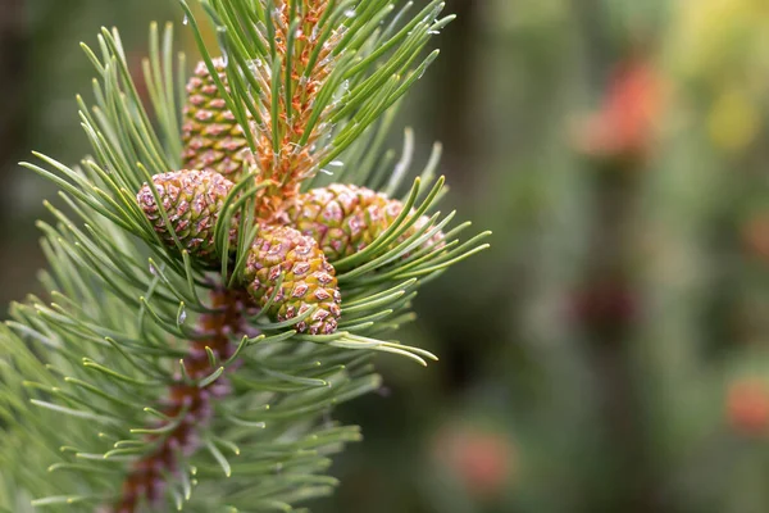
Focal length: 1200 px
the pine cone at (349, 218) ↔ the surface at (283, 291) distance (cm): 2.8
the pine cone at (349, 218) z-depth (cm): 30.2
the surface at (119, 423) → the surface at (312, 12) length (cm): 12.0
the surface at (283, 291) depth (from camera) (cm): 28.7
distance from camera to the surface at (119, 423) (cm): 31.8
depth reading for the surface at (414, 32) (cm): 28.5
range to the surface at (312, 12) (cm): 28.7
